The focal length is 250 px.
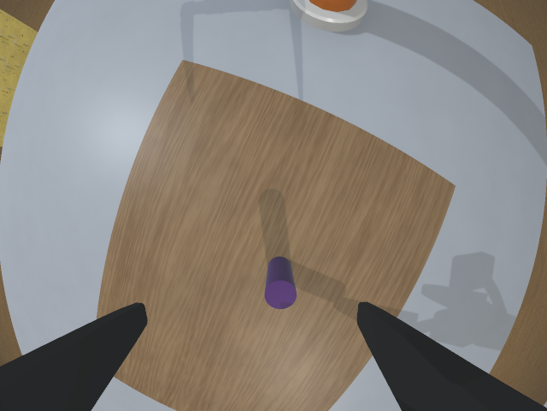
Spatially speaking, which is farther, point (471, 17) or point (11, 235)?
point (11, 235)

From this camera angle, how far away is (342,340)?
24.3cm

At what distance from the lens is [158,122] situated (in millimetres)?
231

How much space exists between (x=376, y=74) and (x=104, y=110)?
1.036 ft

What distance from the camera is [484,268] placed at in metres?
0.237

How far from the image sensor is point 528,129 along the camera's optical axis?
0.223m

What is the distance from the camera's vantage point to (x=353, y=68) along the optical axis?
22.5 cm

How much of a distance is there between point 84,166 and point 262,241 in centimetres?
23.5

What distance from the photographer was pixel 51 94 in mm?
229

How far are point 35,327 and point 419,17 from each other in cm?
78.4

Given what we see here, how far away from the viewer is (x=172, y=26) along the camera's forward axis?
22.3 cm

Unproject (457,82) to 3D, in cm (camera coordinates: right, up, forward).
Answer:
(23.4, 15.6, 22.3)

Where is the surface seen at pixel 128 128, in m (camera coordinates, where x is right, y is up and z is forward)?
(-0.161, 0.085, 0.232)

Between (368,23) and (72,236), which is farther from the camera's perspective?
(72,236)

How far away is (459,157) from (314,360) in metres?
0.293

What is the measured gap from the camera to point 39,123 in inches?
9.11

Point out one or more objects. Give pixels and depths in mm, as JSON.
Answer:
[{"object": "cylinder", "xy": [279, 283], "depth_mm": 172}]
